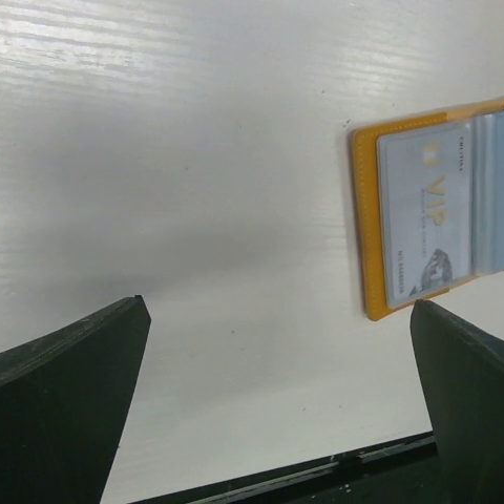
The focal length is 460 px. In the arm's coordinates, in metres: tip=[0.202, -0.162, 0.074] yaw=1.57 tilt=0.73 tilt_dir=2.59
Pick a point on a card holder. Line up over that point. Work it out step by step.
Card holder: pixel (466, 172)
Going straight down, the gripper lands at: (223, 254)
Gap right in the picture ~ 0.134 m
Gap up in the picture ~ 0.032 m
Picture right, in the arm's axes = (cos(yaw), sin(yaw)) = (cos(1.57), sin(1.57)) = (0.001, 1.000)
Picture up, in the arm's axes = (-sin(yaw), cos(yaw)) = (-1.000, 0.001)
Move = gap right * picture right + gap up * picture up = 0.134 * (0.001, 1.000) + 0.032 * (-1.000, 0.001) = (-0.032, 0.134) m
New position = tip + move = (0.202, -0.162) + (-0.032, 0.134) = (0.170, -0.028) m
Distance to move = sqrt((-0.032)**2 + 0.134**2) = 0.138 m
Lined up to begin with (within 0.02 m)? 0.138 >= 0.02, so no
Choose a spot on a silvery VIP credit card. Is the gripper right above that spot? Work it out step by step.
Silvery VIP credit card: pixel (423, 154)
Going straight down, the gripper lands at: (223, 254)
Gap right in the picture ~ 0.103 m
Gap up in the picture ~ 0.042 m
Picture right, in the arm's axes = (cos(yaw), sin(yaw)) = (cos(1.57), sin(1.57)) = (0.001, 1.000)
Picture up, in the arm's axes = (-sin(yaw), cos(yaw)) = (-1.000, 0.001)
Move = gap right * picture right + gap up * picture up = 0.103 * (0.001, 1.000) + 0.042 * (-1.000, 0.001) = (-0.042, 0.103) m
New position = tip + move = (0.202, -0.162) + (-0.042, 0.103) = (0.160, -0.059) m
Distance to move = sqrt((-0.042)**2 + 0.103**2) = 0.111 m
Lined up (within 0.02 m)? 0.111 >= 0.02, so no
